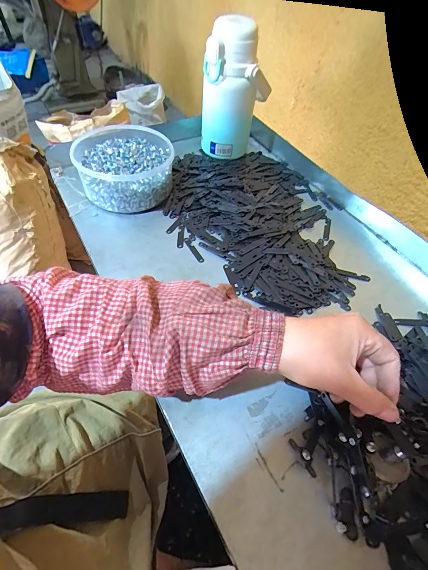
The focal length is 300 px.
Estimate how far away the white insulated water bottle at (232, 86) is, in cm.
52.1
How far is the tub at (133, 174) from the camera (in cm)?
48.7
